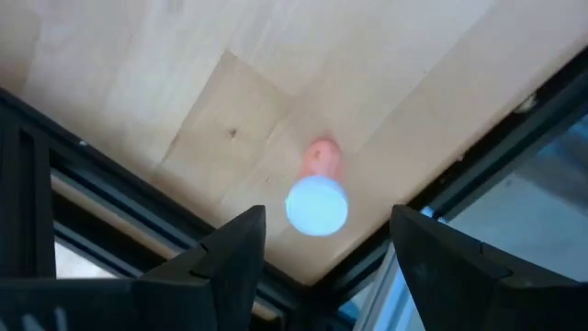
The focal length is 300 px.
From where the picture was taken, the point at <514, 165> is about 6.8 in away.
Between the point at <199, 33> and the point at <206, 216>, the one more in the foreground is the point at <199, 33>.
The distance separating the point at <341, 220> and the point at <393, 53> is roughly 3.7 in.
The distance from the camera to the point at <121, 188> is 7.6 in.
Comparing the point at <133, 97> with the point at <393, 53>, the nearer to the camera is the point at <393, 53>.
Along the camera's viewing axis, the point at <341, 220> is 5.2 in out.
